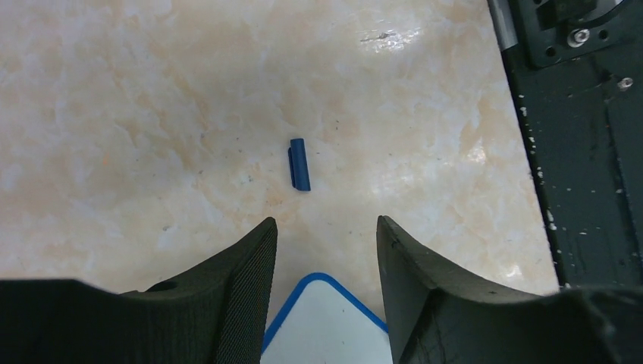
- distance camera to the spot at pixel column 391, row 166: 26.8 cm
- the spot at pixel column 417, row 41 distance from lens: 25.8 cm
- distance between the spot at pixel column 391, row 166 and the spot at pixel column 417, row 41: 10.1 cm
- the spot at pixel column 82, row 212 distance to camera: 27.2 cm
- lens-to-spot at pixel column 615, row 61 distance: 25.3 cm
